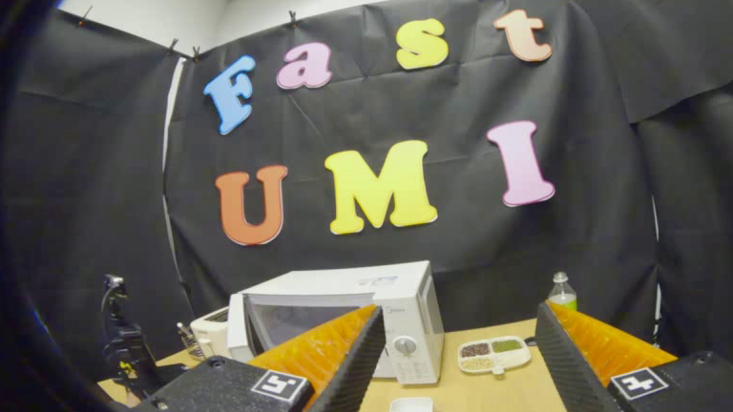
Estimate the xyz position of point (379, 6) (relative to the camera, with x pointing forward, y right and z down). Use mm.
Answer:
(990, -12, -900)

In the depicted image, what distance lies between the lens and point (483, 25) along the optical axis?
878mm

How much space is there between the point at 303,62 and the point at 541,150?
93.2 cm

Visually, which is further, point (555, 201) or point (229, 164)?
point (229, 164)

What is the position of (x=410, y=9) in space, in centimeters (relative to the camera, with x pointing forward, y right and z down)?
(95.5, 11.5, -86.5)

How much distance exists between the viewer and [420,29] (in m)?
0.940

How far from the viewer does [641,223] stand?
66.1 centimetres

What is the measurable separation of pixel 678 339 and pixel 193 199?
1.757m

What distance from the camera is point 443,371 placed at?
1.900ft

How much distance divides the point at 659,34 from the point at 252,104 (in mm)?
1373

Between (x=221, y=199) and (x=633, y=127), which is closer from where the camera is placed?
(x=633, y=127)

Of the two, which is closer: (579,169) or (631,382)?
(631,382)

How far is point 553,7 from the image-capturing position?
0.781 m

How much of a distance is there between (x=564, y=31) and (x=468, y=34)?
14.42 inches

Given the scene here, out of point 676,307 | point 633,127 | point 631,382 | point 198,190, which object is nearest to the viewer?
point 631,382

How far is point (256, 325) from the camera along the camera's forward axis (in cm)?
67.4

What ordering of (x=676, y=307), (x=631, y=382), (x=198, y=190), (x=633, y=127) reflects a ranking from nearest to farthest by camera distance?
(x=631, y=382) → (x=676, y=307) → (x=633, y=127) → (x=198, y=190)

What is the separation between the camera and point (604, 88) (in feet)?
2.335

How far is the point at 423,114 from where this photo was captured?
0.934 metres

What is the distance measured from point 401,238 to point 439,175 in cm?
25.3

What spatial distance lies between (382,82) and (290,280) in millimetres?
766

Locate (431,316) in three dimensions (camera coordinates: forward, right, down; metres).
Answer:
(0.633, 0.132, 0.281)

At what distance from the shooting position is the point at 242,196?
103.6 cm
